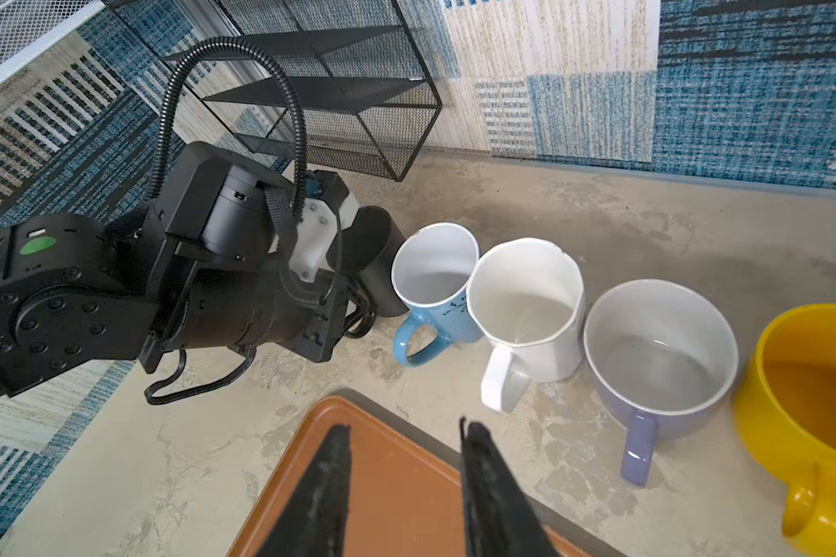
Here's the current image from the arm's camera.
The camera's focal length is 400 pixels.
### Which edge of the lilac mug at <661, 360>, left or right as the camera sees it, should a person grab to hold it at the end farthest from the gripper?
right

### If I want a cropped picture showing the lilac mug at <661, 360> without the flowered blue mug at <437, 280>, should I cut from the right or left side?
left

